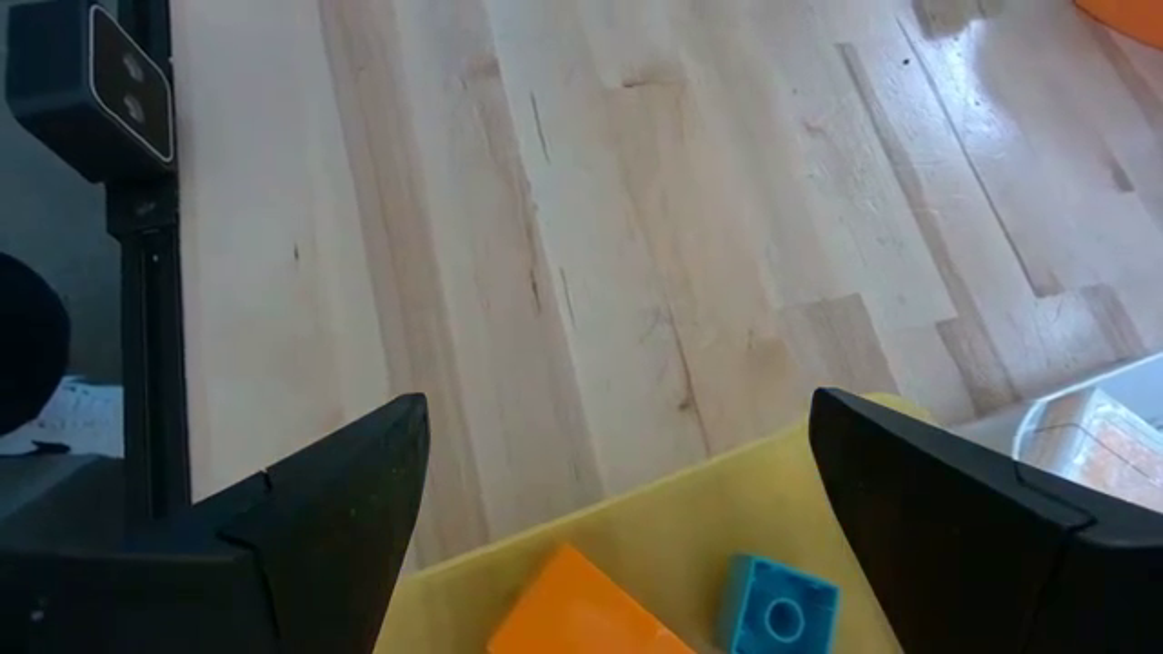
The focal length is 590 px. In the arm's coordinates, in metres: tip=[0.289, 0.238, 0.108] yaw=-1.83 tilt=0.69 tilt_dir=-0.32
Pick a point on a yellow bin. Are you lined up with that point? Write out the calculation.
Yellow bin: pixel (600, 544)
Spot straight below the gripper: (590, 477)
Offset right in the image ~ 0.003 m
Offset up in the image ~ -0.024 m
Image right, in the arm's axes = (cos(yaw), sin(yaw)) = (cos(-1.83), sin(-1.83)) = (-0.256, -0.967)
Image up, in the arm's axes = (-sin(yaw), cos(yaw)) = (0.967, -0.256)
Move = offset right * image right + offset up * image up = 0.003 * (-0.256, -0.967) + (-0.024) * (0.967, -0.256) = (-0.024, 0.003) m
New position = tip + move = (0.289, 0.238) + (-0.024, 0.003) = (0.265, 0.241) m
Length of the move = sqrt((-0.024)**2 + 0.003**2) = 0.024 m
Lined up (within 0.02 m)? 0.024 >= 0.02, so no
